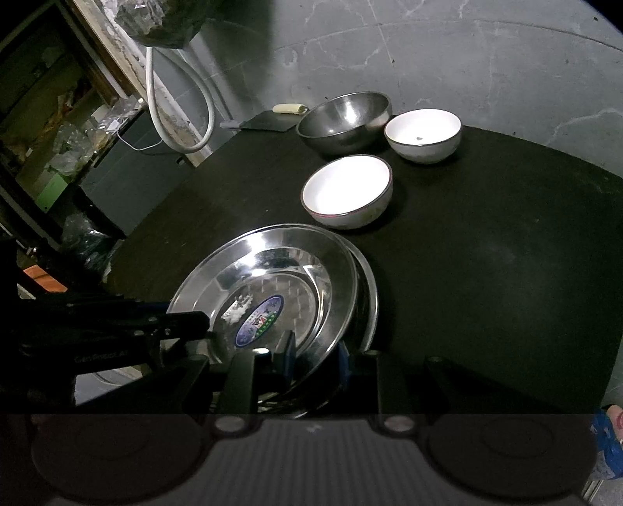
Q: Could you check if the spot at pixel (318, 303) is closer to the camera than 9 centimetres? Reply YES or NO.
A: NO
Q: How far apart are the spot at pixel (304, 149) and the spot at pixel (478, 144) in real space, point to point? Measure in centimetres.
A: Approximately 25.0 centimetres
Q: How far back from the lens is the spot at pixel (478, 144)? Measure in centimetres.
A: Approximately 27.6 centimetres
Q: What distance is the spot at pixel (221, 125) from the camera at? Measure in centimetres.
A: Approximately 62.8 centimetres
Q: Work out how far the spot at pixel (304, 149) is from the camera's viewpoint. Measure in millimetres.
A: Approximately 411 millimetres
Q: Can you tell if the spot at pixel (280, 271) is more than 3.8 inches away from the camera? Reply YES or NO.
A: YES
